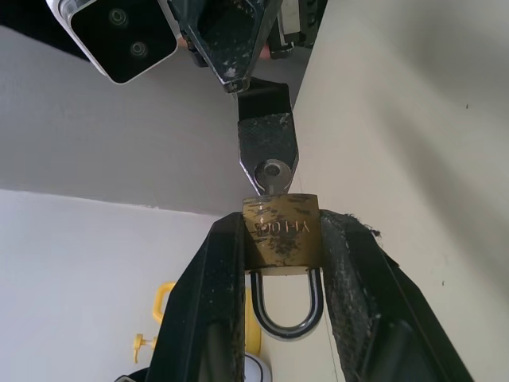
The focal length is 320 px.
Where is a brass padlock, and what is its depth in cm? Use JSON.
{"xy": [283, 242], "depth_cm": 9.1}
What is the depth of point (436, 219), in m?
0.20
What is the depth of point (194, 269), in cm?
7.1
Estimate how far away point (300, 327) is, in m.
0.10
